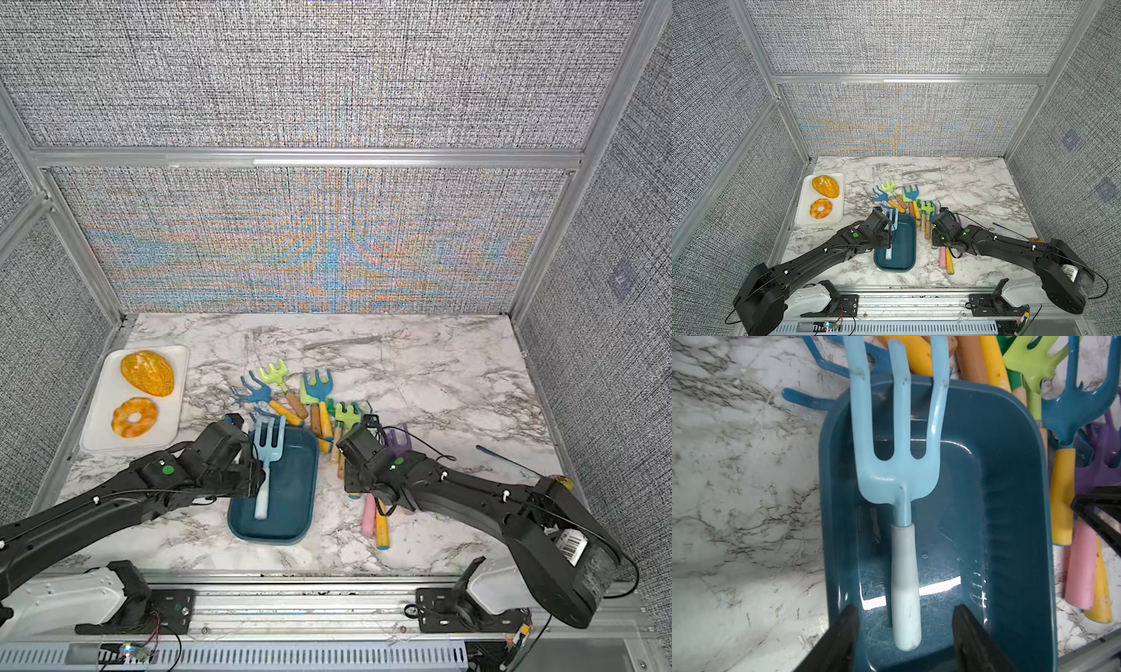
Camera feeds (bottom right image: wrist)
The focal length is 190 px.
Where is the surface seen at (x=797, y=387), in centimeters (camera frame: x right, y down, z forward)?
(-8.3, -9.1, 16.2)

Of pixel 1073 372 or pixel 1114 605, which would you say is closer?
pixel 1073 372

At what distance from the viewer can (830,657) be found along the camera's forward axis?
0.063 meters

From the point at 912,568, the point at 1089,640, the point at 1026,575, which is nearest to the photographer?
the point at 912,568

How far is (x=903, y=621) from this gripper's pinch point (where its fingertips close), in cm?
4.3

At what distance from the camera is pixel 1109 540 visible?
153 millimetres

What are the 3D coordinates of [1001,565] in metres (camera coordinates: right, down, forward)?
(0.099, 0.054, 0.173)

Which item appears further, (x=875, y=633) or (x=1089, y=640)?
(x=1089, y=640)

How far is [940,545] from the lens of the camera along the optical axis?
17.9 cm

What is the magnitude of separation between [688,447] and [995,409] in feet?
0.756

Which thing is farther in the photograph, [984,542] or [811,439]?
[984,542]

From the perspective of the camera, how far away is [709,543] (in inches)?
5.71

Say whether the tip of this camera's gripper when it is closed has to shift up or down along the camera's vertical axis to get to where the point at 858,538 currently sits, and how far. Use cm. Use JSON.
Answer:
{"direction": "up", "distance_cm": 2.4}

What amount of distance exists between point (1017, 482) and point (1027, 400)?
0.368 feet

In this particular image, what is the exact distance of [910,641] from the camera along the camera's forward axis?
13.1 centimetres

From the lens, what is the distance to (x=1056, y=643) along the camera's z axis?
0.435 feet

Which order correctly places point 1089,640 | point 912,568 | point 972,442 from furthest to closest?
point 1089,640
point 972,442
point 912,568

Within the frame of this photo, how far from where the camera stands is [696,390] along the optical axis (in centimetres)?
14.6

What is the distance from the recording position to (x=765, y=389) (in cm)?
15.7

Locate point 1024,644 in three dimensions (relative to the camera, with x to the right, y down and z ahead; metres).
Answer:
(0.108, 0.110, 0.151)

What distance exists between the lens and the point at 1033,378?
210mm

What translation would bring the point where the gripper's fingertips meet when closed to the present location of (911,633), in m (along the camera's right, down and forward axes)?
(0.007, 0.033, 0.036)

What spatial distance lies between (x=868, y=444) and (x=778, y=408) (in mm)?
100

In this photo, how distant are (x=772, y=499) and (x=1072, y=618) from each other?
1.204ft

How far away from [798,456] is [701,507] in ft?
0.249

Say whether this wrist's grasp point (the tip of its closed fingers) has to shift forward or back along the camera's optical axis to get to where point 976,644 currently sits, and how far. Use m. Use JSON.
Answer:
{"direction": "back", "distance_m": 0.035}

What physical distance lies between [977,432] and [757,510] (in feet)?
0.640
